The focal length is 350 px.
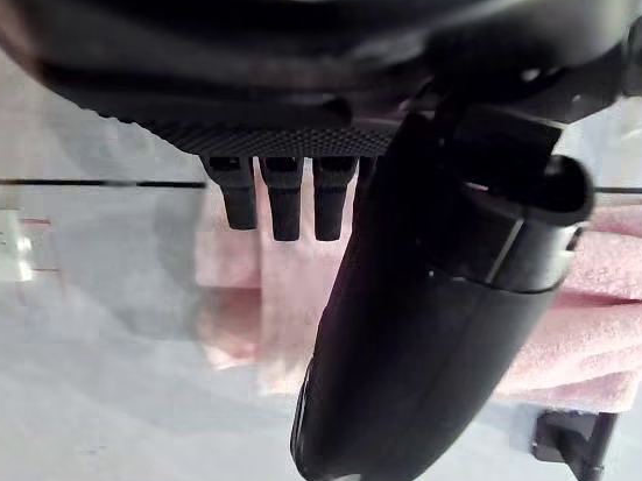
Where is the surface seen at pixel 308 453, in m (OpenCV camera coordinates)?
(-0.003, 0.047, 0.077)

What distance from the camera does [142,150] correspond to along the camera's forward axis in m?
0.393

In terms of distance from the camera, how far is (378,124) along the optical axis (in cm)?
5.9

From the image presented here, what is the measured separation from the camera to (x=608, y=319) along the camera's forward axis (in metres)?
0.238

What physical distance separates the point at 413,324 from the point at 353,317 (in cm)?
1.1

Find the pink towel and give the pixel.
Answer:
(614,320)

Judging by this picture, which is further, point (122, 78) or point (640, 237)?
point (640, 237)

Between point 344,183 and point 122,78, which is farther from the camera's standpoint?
point 344,183

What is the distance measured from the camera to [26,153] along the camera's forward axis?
1.383ft

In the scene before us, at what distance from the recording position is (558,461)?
1.163 ft

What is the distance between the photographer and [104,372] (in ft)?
1.522

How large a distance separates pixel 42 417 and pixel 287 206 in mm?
559

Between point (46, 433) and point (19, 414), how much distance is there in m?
0.046

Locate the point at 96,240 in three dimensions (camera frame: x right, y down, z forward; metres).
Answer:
(-0.255, 0.002, 0.427)

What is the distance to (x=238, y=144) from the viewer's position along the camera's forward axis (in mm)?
88

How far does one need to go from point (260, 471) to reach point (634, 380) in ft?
1.368

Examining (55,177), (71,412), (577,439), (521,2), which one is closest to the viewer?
(521,2)

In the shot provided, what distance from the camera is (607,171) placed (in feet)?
0.988
